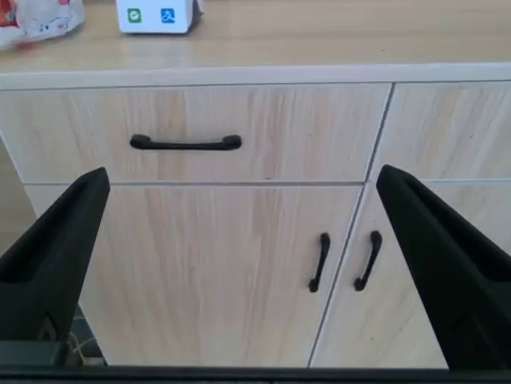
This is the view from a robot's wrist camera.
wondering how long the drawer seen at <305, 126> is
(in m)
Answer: 0.470
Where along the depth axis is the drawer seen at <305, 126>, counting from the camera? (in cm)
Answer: 42.9
